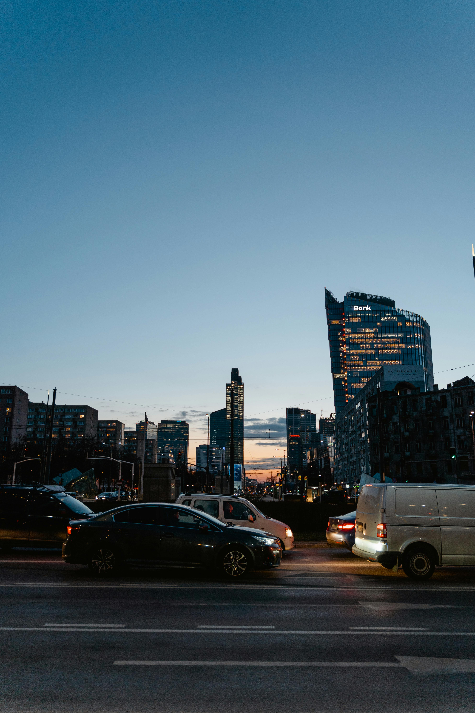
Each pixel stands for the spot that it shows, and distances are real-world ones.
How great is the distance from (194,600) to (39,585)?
340 centimetres

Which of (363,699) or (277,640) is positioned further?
(277,640)

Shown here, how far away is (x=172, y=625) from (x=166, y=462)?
1370 inches

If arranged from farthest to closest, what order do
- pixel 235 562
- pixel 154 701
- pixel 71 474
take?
pixel 71 474 → pixel 235 562 → pixel 154 701

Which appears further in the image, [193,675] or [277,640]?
[277,640]

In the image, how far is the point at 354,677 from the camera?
19.0 feet

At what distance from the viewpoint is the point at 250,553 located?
1264 centimetres

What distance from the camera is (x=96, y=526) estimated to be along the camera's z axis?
42.2 ft

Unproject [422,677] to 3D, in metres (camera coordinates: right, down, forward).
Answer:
(1.90, 3.28, 5.83)

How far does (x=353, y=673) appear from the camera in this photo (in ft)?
19.4

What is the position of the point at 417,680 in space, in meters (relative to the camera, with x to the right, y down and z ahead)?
(1.81, 3.25, 5.73)

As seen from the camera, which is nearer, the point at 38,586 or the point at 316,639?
the point at 316,639

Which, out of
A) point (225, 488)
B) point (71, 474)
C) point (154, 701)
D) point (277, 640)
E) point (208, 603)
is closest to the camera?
point (154, 701)

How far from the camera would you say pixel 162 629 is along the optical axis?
771 cm

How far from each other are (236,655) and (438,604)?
497 centimetres

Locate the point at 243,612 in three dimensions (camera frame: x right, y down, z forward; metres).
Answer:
(0.09, 4.00, 8.91)

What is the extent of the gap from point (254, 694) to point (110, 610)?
4.32m

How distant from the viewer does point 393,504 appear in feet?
42.5

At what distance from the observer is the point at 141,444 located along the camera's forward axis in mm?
57562

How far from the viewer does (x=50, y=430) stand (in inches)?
1767

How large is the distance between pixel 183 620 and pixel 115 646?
5.39ft

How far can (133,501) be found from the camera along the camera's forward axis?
3669 cm

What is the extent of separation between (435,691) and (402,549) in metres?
7.65
